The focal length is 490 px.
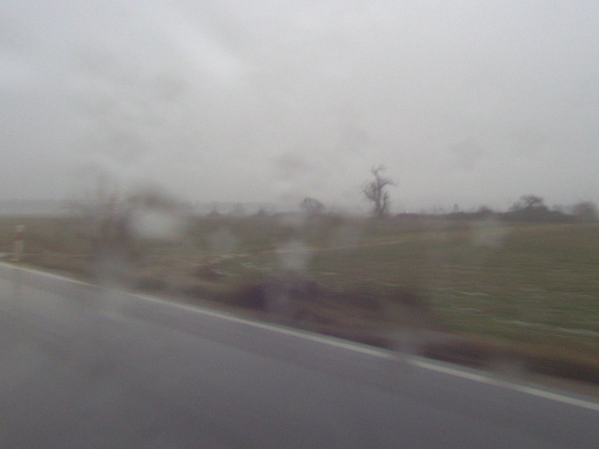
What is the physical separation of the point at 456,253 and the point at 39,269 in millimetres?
21708

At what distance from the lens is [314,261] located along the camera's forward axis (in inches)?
948

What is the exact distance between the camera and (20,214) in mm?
15979

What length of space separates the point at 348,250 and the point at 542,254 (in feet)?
38.7

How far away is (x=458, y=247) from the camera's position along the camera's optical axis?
33.2 metres

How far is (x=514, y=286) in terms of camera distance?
15.9m

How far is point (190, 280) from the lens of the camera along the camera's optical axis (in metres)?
17.5

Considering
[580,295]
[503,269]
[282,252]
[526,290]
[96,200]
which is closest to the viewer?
[580,295]

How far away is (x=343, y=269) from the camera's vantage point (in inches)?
837

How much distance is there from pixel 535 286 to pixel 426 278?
4019mm

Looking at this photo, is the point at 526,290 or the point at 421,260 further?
the point at 421,260

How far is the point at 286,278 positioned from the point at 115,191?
8.32 meters

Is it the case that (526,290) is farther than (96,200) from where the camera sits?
No

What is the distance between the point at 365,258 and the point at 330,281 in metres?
7.87

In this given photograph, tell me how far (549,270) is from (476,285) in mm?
5716

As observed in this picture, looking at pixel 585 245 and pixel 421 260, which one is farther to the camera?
pixel 585 245

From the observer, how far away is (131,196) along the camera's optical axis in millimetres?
20893

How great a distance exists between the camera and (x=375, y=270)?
20948mm

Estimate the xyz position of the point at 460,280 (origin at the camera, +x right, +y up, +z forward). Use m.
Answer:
(5.93, -2.00, 17.75)

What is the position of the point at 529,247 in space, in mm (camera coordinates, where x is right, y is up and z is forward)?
(16069, -1556, 33277)

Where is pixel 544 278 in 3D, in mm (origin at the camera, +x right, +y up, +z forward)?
(9085, -1967, 17680)

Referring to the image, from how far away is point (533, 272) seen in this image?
20.0 meters

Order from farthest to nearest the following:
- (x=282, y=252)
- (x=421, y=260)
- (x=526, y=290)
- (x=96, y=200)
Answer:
1. (x=282, y=252)
2. (x=421, y=260)
3. (x=96, y=200)
4. (x=526, y=290)
